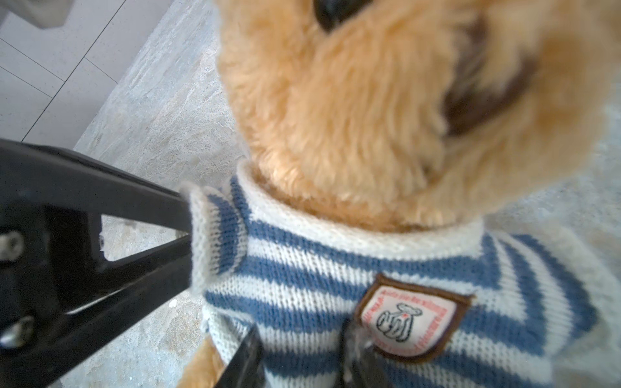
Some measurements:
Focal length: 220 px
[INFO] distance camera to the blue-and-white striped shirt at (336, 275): 3.2 in
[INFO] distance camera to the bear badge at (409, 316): 3.2 in
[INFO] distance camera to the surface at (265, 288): 3.2 in
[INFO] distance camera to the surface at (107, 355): 8.3 in
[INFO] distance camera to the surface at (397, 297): 3.2 in
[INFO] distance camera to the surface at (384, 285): 3.2 in
